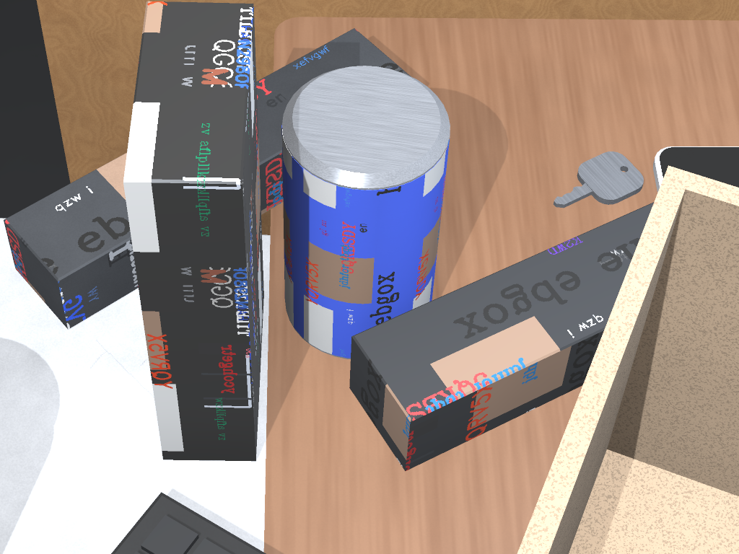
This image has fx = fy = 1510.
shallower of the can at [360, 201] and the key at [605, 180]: The can.
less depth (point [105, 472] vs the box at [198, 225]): The box at [198, 225].
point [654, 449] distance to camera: 62.5 cm.
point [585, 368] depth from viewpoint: 65.0 cm.
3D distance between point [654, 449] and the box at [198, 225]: 22.8 cm.
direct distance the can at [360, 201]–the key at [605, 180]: 19.5 cm.
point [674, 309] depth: 55.5 cm.
